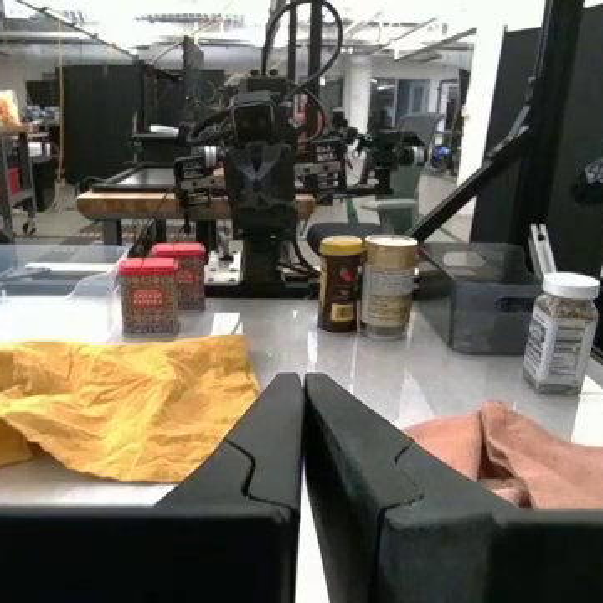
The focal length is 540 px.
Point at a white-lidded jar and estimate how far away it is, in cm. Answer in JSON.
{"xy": [563, 324], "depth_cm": 48.0}
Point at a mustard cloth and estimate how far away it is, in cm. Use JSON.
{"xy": [128, 409], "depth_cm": 45.5}
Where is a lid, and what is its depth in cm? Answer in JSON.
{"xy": [572, 285], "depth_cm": 46.9}
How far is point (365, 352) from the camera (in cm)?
59.4
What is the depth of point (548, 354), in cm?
49.2
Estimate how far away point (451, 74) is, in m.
3.987
